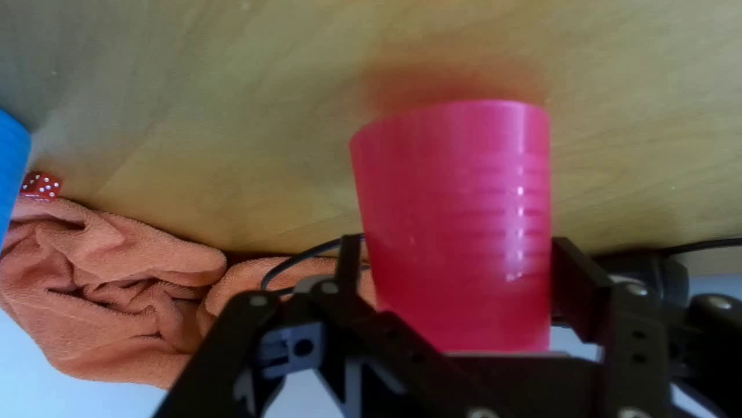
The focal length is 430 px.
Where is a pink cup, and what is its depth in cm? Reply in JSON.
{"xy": [458, 226], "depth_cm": 13.2}
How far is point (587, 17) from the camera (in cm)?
12.2
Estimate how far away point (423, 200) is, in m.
0.134
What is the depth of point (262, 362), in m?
0.102
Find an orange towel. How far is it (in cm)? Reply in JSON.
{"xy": [116, 291], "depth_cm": 39.4}
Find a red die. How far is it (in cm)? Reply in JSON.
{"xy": [42, 186], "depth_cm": 28.5}
